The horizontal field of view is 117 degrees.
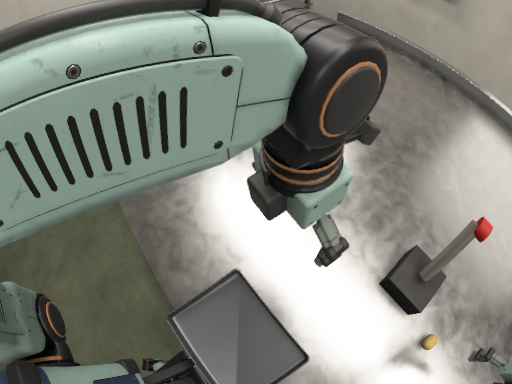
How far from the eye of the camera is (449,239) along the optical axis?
0.576 meters

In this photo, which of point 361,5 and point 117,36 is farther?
point 361,5

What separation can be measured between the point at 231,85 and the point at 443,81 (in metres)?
1.398

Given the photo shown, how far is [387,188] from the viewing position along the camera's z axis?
2.238 feet

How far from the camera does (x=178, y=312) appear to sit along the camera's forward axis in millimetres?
556

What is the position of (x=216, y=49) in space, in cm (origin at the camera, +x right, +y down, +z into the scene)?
(-1.2, -4.3, 6.7)

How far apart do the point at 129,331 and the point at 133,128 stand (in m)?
1.712

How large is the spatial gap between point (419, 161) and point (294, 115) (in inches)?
32.05

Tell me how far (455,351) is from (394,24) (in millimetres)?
3497

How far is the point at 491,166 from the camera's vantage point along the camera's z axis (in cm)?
67.7

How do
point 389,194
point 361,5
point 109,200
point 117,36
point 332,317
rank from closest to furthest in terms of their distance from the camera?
1. point 117,36
2. point 109,200
3. point 332,317
4. point 389,194
5. point 361,5

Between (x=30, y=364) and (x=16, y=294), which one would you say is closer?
(x=30, y=364)

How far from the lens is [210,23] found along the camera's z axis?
0.201 ft

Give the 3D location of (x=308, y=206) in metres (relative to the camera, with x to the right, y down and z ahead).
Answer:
(0.039, 0.011, 0.182)

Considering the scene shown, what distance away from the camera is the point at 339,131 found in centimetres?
12.6

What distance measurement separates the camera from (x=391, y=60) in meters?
1.037

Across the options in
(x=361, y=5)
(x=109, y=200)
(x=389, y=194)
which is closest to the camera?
(x=109, y=200)

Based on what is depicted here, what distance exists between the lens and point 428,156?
28.58 inches

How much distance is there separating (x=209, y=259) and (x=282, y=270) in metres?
0.190

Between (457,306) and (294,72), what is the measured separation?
749mm

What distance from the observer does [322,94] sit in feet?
0.324

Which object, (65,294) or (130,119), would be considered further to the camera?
(65,294)

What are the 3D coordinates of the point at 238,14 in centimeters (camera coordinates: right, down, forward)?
(-0.6, -6.2, 7.2)
